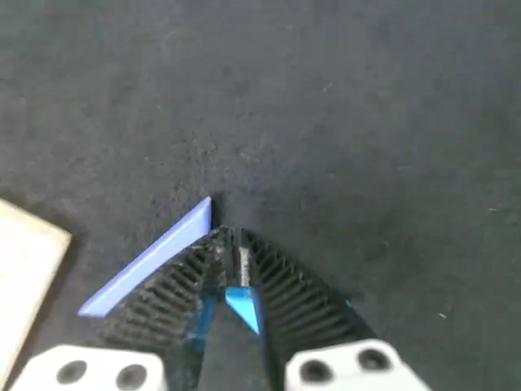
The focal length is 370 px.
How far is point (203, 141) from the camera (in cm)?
13.3
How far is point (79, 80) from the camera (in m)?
0.125
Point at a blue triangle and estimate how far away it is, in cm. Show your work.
Position in the image: (151, 259)
Edge pixels: (89, 316), (211, 211)
Size in pixels = sqrt((211 - 89)^2 + (316 - 211)^2) = 161 px
Physical size ≈ 6.6 cm
Depth = focal length * physical size / size in pixels = 370 * 6.6 / 161 = 15.2 cm
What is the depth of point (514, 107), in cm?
13.4
